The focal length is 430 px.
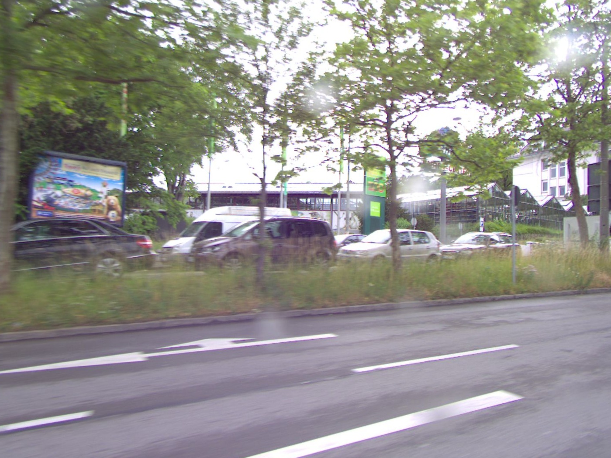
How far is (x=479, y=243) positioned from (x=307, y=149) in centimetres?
662

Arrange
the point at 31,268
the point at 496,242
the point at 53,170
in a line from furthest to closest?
the point at 53,170 → the point at 496,242 → the point at 31,268

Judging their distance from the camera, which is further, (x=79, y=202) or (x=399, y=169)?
(x=79, y=202)

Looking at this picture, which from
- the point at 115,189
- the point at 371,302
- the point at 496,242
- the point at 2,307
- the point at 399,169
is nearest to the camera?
the point at 2,307

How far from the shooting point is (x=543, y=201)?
183ft

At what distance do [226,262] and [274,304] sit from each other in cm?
196

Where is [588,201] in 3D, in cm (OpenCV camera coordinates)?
(1178, -110, 1876)

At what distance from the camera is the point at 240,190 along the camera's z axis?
194ft

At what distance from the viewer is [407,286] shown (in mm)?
11068

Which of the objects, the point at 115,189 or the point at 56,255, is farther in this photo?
the point at 115,189

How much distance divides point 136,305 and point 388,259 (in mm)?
6905

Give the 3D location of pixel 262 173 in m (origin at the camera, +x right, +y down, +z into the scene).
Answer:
(-0.99, -1.21, 9.73)

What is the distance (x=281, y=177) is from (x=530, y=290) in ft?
26.3

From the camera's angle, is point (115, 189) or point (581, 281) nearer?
point (581, 281)

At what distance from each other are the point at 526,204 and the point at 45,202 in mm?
48620

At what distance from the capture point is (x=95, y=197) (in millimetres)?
18530

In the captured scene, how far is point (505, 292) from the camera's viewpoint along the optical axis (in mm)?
12325

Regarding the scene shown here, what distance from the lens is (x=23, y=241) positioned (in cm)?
839

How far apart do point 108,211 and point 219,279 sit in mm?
12234

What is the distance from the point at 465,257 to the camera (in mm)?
14527

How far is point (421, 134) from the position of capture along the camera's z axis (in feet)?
38.3

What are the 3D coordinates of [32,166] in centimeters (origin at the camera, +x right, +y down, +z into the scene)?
(-1117, -246, 1696)

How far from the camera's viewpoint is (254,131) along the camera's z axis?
9.84m
